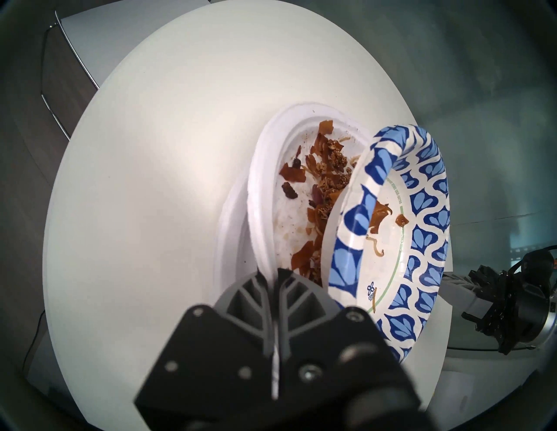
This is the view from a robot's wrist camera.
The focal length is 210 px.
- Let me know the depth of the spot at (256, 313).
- 8.0cm
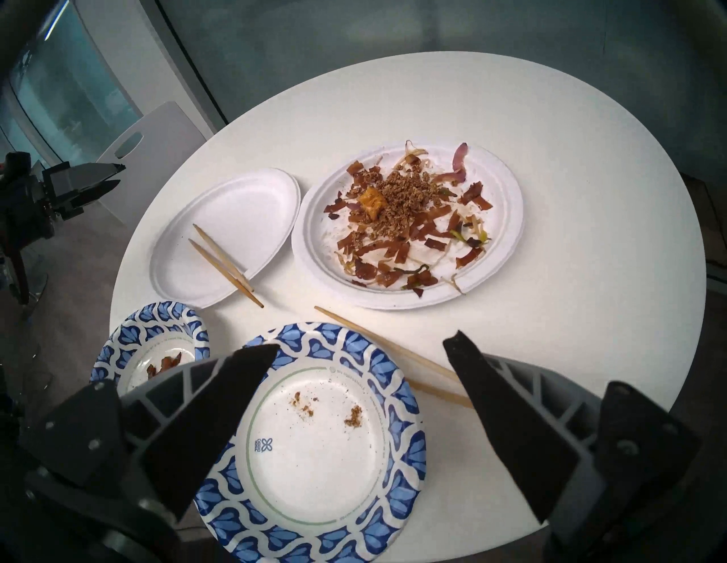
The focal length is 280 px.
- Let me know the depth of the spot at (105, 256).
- 195.9cm
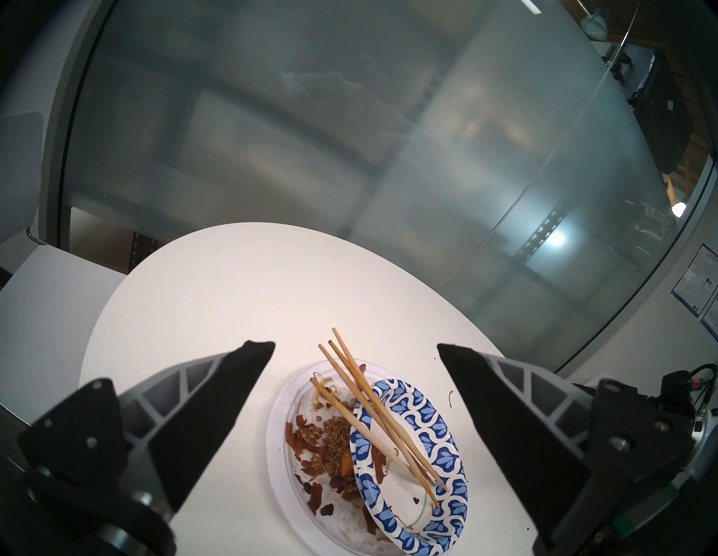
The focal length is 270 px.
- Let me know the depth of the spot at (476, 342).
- 74.3cm
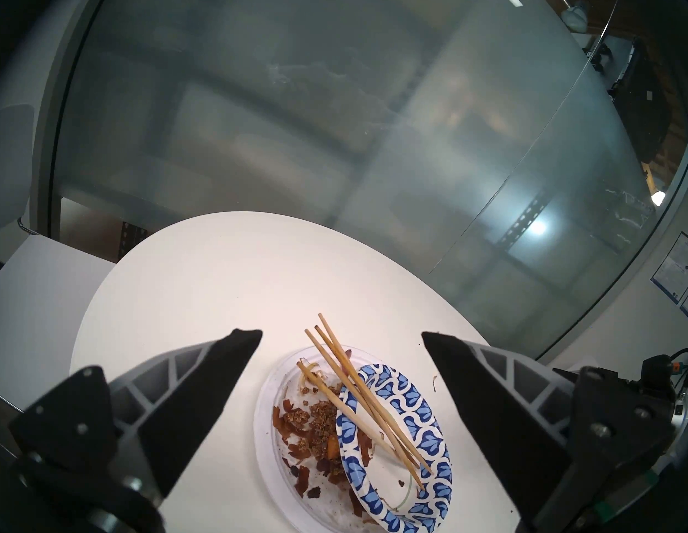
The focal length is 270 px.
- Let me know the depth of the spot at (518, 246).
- 109.1cm
